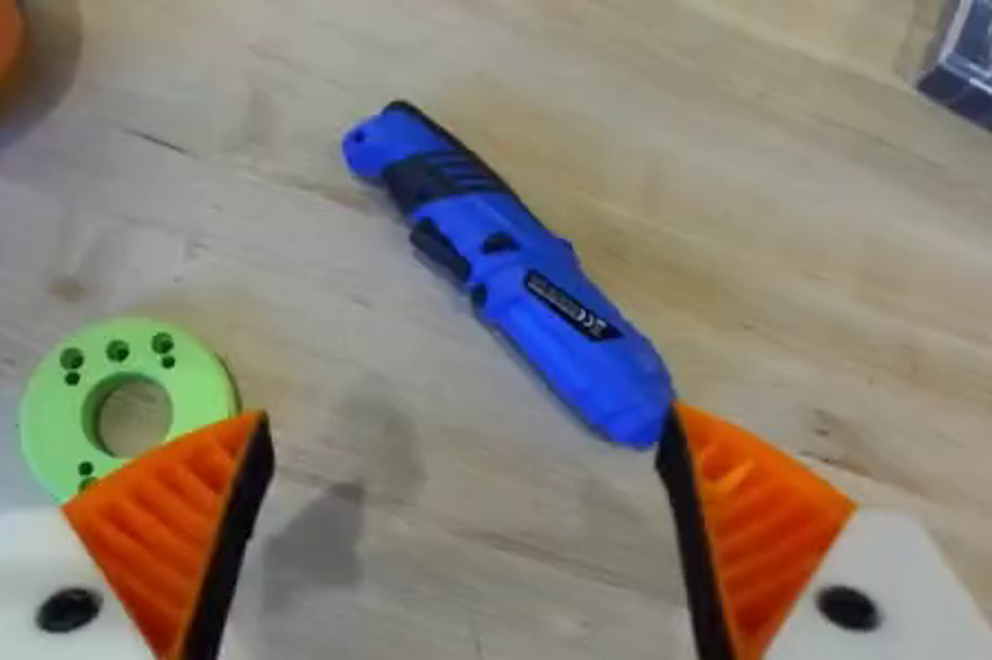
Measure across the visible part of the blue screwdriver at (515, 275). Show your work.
True size ≈ 5.2 cm
Edge pixels: (475, 314), (557, 236)
Size in pixels = sqrt((557 - 475)^2 + (314 - 236)^2) = 113 px
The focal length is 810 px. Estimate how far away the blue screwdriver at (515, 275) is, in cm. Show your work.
Depth = focal length * true size / size in pixels = 810 * 5.2 / 113 = 37.3 cm
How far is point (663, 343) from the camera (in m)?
0.41
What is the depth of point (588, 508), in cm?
39.1
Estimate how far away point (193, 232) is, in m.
0.39
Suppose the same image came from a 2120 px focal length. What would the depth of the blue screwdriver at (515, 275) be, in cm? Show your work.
Depth = focal length * true size / size in pixels = 2120 * 5.2 / 113 = 97.6 cm
